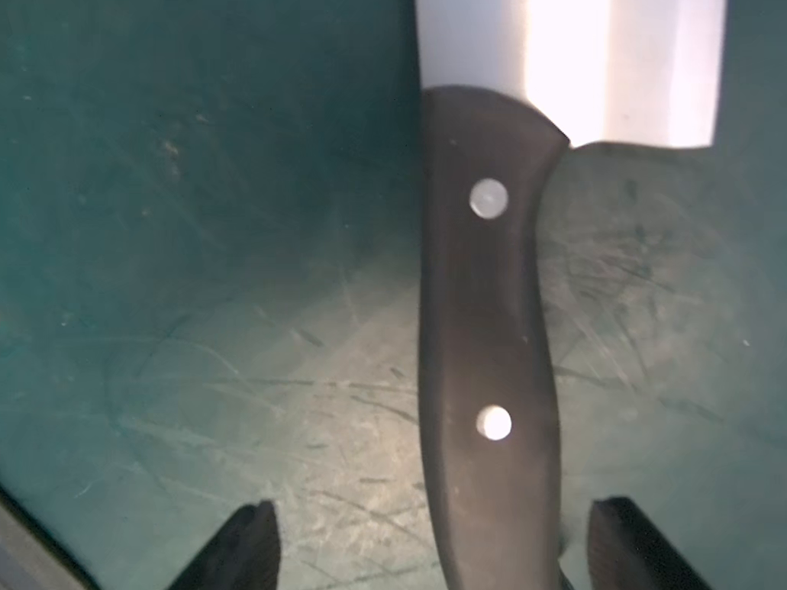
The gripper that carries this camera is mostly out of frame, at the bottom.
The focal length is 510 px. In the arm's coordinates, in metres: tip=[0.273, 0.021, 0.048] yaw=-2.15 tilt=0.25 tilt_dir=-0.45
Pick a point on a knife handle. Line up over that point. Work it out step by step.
Knife handle: at (495, 146)
Spot straight below the gripper: (425, 479)
Offset right in the picture ~ 0.014 m
Offset up in the picture ~ 0.068 m
Picture right, in the arm's axes = (cos(yaw), sin(yaw)) = (cos(-2.15), sin(-2.15)) = (-0.547, -0.837)
Picture up, in the arm's axes = (-sin(yaw), cos(yaw)) = (0.837, -0.547)
Move = offset right * picture right + offset up * picture up = 0.014 * (-0.547, -0.837) + 0.068 * (0.837, -0.547) = (0.049, -0.049) m
Goal = tip + move = (0.273, 0.021) + (0.049, -0.049) = (0.322, -0.028) m
Distance to move = sqrt(0.049**2 + (-0.049)**2) = 0.069 m
Lined up before moving (within 0.02 m)? 0.069 >= 0.02, so no
